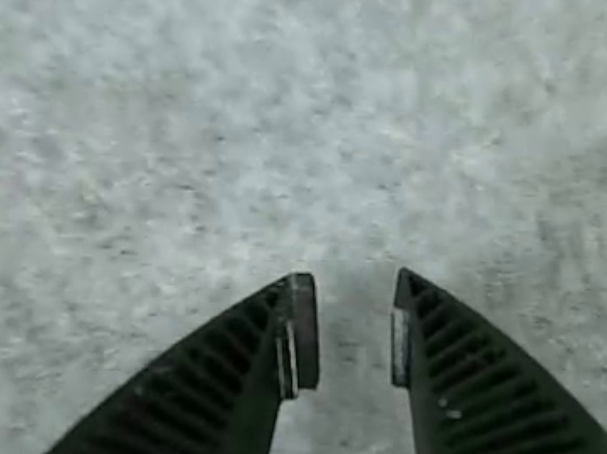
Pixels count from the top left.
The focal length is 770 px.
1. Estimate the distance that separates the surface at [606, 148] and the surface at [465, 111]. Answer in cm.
3
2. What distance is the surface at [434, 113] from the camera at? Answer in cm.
14
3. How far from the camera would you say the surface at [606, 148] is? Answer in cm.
14
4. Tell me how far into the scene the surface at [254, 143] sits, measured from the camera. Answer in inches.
5
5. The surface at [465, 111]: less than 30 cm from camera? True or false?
True.
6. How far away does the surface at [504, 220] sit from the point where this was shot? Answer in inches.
6
